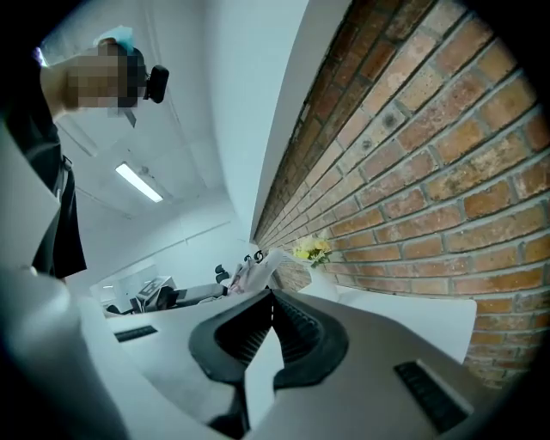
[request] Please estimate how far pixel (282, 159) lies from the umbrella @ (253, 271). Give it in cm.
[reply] 60.2cm.
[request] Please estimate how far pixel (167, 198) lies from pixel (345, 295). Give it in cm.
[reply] 373.9cm.
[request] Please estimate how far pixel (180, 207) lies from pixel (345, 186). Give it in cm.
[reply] 376.7cm.
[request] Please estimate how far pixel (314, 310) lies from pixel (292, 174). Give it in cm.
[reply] 63.2cm.
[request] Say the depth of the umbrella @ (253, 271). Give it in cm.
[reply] 22.1cm.
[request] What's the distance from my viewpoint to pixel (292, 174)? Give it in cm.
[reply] 62.7cm.
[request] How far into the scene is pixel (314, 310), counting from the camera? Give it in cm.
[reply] 7.1cm.
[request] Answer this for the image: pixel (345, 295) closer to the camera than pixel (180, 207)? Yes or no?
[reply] Yes.
